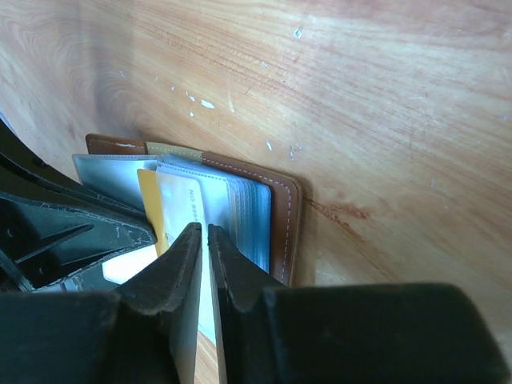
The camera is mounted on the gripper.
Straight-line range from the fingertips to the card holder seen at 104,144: 10.2cm.
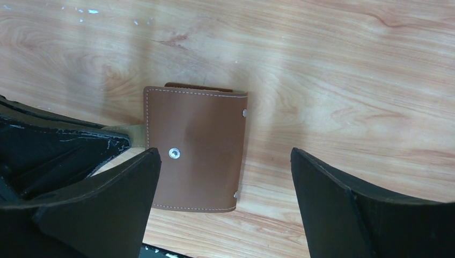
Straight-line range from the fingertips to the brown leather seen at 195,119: 4.1cm.
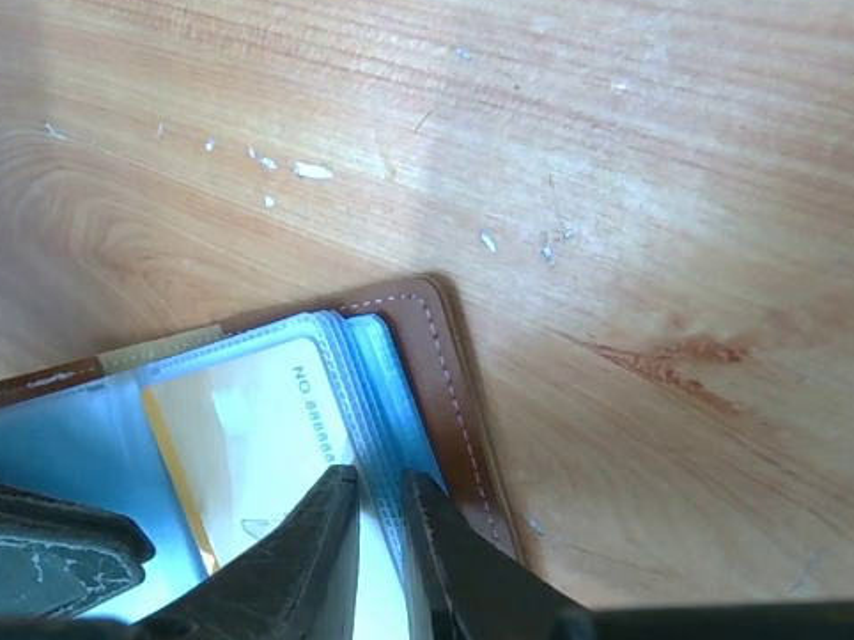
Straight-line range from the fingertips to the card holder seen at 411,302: 3.8cm.
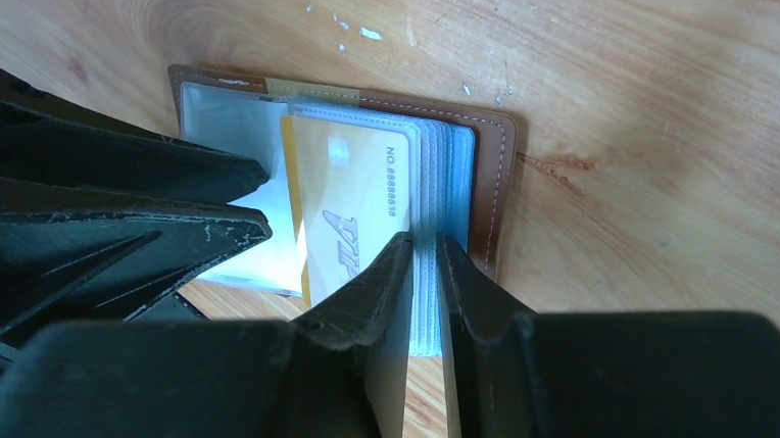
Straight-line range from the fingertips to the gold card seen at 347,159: 3.6cm.
